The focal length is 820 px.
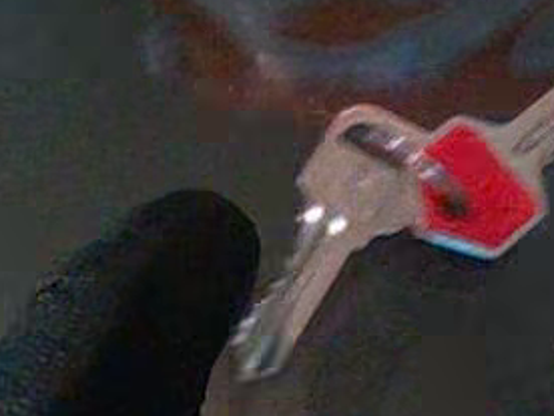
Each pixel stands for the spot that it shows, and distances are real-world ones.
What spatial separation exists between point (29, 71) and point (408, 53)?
72 millimetres

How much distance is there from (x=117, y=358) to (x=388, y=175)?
0.077 m

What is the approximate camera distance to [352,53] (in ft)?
0.512

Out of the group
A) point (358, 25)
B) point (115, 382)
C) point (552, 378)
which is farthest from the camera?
point (358, 25)

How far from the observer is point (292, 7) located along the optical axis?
0.163 meters

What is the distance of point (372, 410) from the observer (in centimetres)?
12.8

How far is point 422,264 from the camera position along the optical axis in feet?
0.442

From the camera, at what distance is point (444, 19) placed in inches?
6.20

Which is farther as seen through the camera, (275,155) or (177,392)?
(275,155)

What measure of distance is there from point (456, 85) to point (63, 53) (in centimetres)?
7.6

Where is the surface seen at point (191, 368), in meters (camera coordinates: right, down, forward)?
(-0.008, 0.016, 0.085)

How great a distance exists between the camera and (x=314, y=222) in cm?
14.0

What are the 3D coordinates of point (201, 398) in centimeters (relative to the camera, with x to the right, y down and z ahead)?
(-0.8, 2.0, 9.0)

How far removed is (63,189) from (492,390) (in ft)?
0.269

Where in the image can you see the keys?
(442, 197)

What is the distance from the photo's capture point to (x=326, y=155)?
5.71 inches

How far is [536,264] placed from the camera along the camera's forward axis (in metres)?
0.133

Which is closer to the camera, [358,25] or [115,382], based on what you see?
[115,382]
